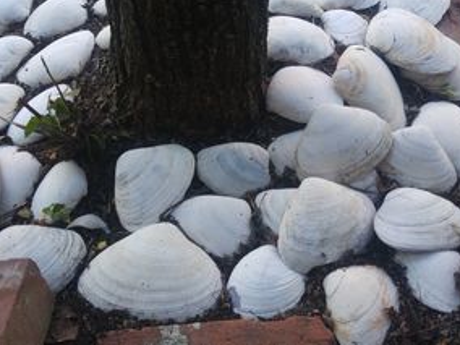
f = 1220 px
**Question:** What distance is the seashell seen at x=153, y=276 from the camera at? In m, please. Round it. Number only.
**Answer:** 1.16

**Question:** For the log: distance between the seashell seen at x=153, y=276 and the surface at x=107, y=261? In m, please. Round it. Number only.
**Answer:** 0.05

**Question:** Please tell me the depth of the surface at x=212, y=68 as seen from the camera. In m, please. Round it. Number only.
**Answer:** 1.24

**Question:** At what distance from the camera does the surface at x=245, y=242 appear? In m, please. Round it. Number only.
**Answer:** 1.21

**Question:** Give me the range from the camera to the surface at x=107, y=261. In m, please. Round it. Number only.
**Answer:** 1.17

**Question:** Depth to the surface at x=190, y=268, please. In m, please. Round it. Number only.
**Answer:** 1.17

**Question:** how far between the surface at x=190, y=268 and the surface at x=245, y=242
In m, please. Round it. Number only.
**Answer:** 0.07

